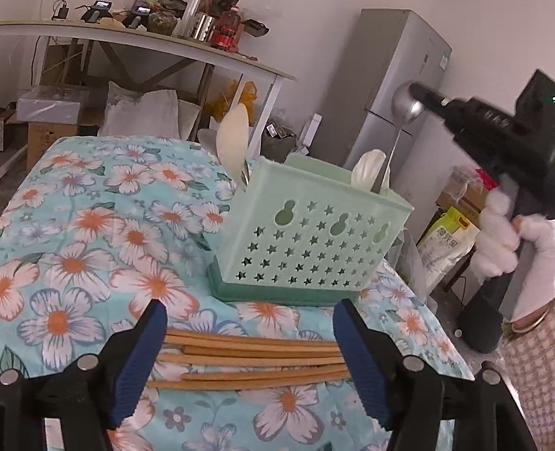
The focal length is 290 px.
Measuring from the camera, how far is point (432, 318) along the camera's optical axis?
0.394 meters

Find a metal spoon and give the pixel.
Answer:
(405, 103)

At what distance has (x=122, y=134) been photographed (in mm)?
1191

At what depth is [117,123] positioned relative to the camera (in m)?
1.126

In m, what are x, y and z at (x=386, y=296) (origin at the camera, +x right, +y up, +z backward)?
(0.157, -0.099, -0.388)

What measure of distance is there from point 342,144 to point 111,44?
1.795 metres

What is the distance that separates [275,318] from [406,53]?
7.053 feet

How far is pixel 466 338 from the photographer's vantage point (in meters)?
1.323

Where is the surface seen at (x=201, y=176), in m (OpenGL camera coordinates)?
(-0.117, 0.076, -0.435)

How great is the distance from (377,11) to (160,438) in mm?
2615

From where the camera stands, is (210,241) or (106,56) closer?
(210,241)

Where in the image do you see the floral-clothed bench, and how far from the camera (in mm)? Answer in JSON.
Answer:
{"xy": [66, 246], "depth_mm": 212}

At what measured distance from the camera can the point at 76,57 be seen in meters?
1.236

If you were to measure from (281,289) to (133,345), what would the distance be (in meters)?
0.220

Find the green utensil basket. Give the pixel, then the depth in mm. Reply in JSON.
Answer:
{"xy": [312, 242], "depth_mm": 272}

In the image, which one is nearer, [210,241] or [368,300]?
[210,241]

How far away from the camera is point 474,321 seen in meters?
1.305

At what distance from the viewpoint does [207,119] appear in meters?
1.780

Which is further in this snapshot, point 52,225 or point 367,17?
point 367,17

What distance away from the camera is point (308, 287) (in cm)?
30.3
